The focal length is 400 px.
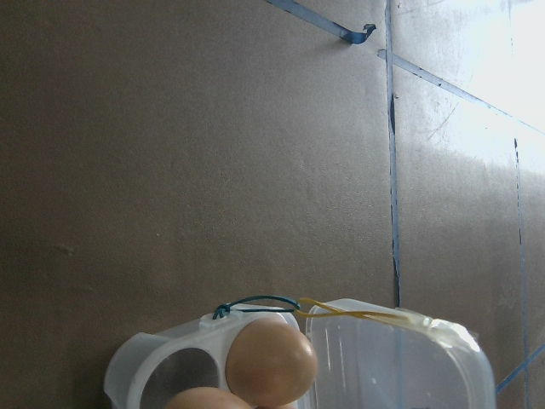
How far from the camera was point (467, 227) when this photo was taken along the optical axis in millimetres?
507

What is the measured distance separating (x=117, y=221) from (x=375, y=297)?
0.240 m

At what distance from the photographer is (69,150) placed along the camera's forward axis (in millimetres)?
184

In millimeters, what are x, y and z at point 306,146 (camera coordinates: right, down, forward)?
(25, -46, 299)

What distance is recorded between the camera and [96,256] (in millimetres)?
190

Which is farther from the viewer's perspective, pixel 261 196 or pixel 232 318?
pixel 261 196

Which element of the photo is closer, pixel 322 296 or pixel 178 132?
pixel 178 132

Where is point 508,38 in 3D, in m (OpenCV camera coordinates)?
(0.405, -0.289, 0.677)

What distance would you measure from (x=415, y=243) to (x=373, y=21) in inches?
8.73

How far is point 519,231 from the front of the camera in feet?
2.163

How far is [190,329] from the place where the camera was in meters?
0.212

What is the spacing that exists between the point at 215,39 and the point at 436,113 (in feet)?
1.023

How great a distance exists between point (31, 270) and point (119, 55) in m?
0.113

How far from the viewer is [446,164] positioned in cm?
47.2

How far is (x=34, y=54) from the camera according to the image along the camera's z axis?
0.176m

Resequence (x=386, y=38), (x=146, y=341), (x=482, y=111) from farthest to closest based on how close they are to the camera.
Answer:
(x=482, y=111)
(x=386, y=38)
(x=146, y=341)

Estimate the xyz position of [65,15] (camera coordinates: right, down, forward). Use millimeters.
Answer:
(-98, -90, 185)

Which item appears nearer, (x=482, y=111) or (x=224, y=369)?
(x=224, y=369)

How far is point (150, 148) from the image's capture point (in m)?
0.212

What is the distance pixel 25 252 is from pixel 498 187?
2.044 ft

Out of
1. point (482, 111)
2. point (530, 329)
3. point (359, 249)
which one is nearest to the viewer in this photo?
point (359, 249)

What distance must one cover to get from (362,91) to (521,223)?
486 millimetres

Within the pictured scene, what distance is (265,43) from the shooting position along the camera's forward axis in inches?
10.81
